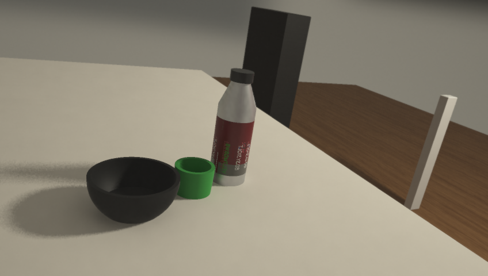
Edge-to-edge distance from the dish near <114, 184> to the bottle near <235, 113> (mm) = 74
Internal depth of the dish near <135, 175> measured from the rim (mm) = 33
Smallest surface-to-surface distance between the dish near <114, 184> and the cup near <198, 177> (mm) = 10
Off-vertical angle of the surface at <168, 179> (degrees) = 13
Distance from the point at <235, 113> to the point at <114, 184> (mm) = 166
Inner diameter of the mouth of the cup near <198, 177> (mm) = 41
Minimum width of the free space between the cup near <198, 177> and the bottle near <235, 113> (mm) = 14
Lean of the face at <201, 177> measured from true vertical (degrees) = 2
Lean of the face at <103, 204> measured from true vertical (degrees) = 14
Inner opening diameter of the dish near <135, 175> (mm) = 89
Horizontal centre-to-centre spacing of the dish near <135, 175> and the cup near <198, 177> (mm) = 83
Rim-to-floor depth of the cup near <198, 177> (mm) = 31
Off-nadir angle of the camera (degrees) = 70
